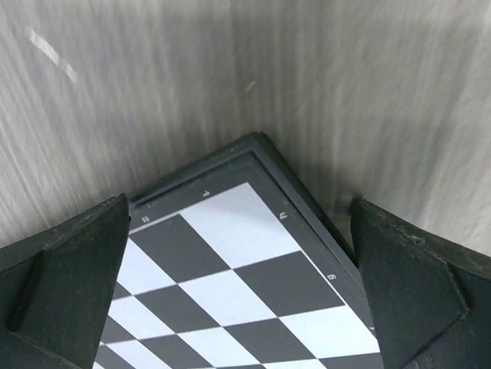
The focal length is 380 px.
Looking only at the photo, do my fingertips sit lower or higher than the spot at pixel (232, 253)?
higher
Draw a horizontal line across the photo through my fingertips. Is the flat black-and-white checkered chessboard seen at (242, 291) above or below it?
below
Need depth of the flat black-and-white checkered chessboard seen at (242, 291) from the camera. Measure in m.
0.182
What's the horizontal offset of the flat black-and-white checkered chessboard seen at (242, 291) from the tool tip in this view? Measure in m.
0.001 to the right
